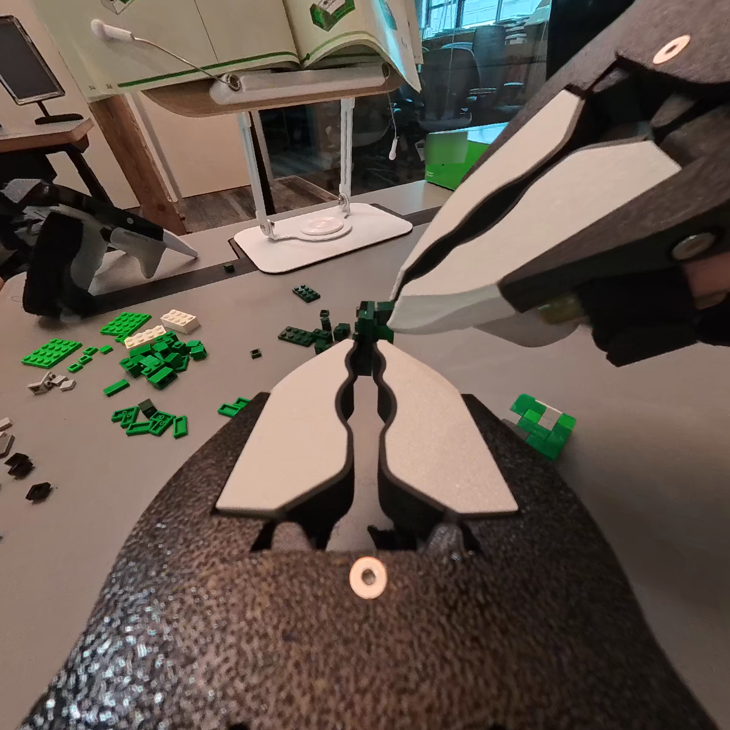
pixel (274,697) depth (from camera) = 0.038 metres.
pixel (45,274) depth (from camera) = 0.287 metres.
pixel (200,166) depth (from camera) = 3.062 metres.
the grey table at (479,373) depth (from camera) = 0.229 metres.
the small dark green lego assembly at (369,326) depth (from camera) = 0.130 metres.
